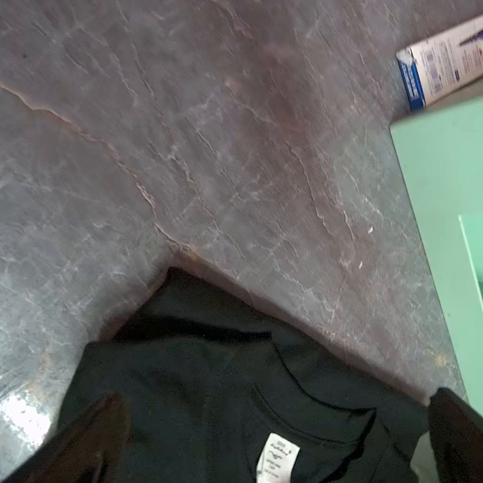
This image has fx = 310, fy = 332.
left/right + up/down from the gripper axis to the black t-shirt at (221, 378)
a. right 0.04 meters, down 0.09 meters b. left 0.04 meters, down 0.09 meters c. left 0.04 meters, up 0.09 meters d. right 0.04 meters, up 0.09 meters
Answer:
b
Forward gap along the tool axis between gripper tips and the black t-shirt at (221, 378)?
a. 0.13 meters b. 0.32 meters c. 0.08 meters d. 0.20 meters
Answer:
c
